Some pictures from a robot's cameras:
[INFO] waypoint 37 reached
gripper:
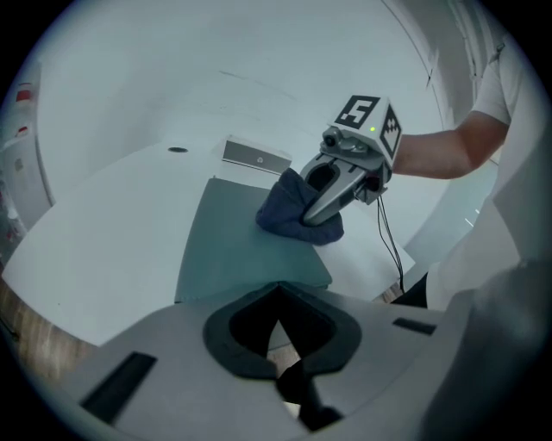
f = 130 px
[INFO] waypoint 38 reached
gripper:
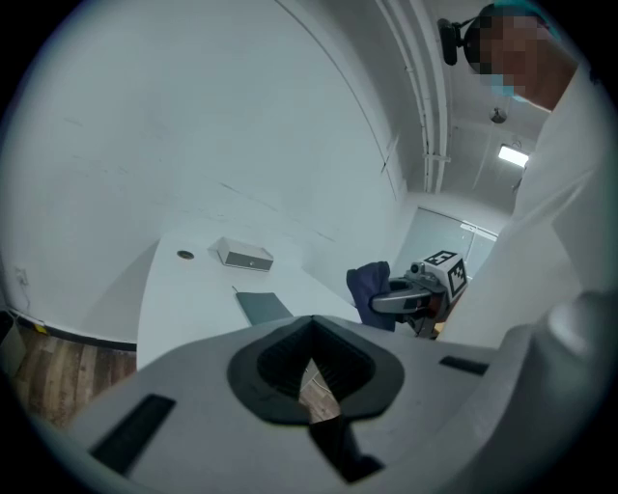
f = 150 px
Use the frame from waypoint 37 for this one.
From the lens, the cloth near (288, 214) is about 14.4 cm away.
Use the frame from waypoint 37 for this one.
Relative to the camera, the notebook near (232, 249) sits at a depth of 12.6 cm.
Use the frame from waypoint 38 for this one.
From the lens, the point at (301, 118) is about 67.9 cm away.
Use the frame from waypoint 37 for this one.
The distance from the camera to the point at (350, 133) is 12.3 cm.
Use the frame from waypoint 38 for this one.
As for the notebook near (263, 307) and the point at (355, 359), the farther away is the notebook near (263, 307).
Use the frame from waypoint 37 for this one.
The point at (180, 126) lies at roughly 35.9 cm from the camera.
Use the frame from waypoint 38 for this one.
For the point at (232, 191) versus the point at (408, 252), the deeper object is the point at (408, 252).
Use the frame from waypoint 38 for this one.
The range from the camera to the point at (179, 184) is 43.8 cm.
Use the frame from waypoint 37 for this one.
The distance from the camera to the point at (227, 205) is 16.3 cm.
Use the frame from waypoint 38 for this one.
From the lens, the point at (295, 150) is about 74.2 cm away.
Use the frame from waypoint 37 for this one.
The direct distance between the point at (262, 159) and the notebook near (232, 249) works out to 35.5 cm.
